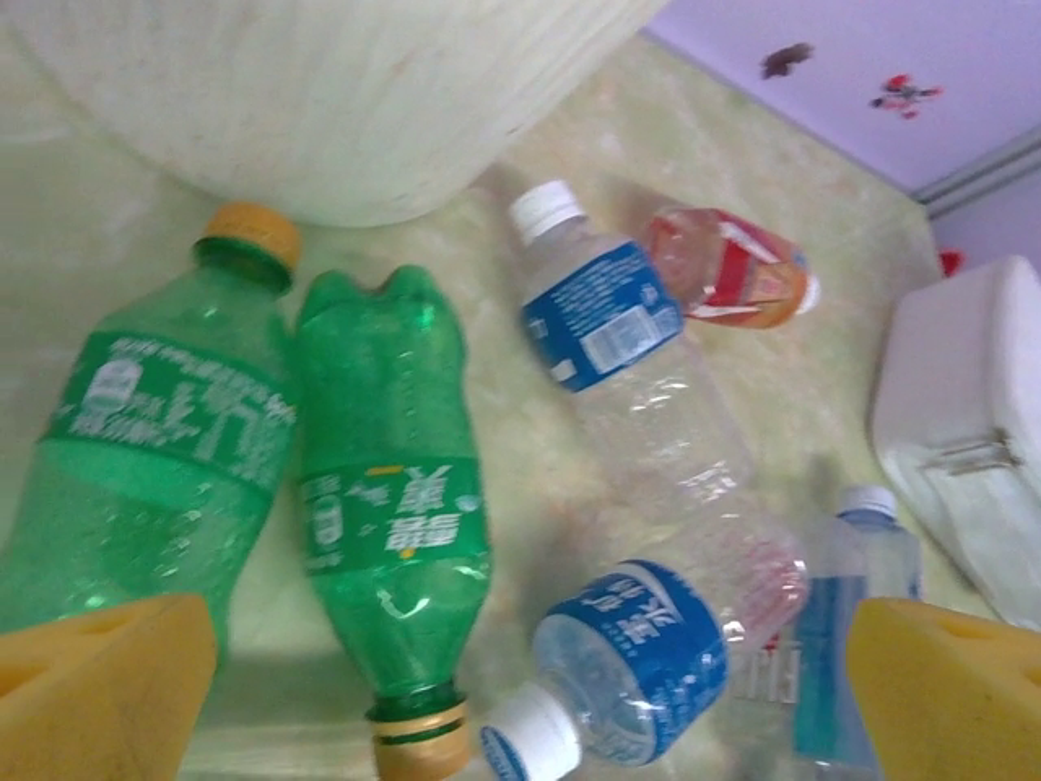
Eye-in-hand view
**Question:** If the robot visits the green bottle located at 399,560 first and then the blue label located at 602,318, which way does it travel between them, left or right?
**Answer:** right

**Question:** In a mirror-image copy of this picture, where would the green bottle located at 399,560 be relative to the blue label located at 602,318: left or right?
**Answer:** right

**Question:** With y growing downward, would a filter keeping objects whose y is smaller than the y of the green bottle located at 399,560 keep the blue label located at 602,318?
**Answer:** yes

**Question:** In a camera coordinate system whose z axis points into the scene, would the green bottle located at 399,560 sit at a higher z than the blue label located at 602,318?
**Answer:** no

